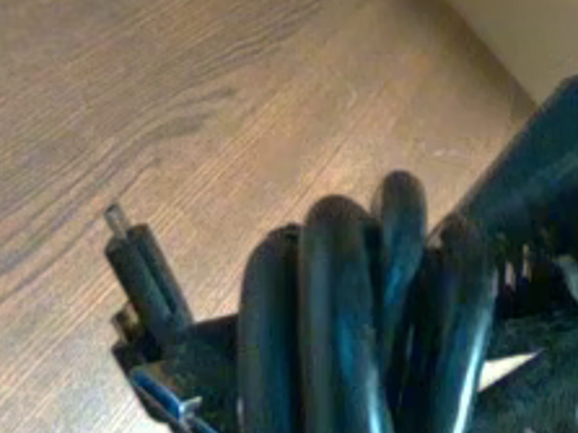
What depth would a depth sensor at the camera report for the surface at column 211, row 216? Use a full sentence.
Seen from the camera, the surface at column 211, row 216 lies at a depth of 47.9 cm.
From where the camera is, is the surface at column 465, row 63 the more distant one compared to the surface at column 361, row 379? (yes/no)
Yes
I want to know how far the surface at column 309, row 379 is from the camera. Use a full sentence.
Along the camera's viewing axis, the surface at column 309, row 379 is 7.3 cm out.
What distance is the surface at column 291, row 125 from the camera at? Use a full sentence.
The depth of the surface at column 291, row 125 is 56.9 cm.
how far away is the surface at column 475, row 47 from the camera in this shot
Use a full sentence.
In camera coordinates, the surface at column 475, row 47 has a depth of 83.2 cm.
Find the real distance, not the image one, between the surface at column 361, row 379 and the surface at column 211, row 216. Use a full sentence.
The actual distance between the surface at column 361, row 379 and the surface at column 211, row 216 is close to 40.9 cm.
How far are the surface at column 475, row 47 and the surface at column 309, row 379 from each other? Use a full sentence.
Between the surface at column 475, row 47 and the surface at column 309, row 379, the distance is 80.2 cm.
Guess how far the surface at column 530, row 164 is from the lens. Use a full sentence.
The z-distance from the camera to the surface at column 530, row 164 is 16.5 cm.
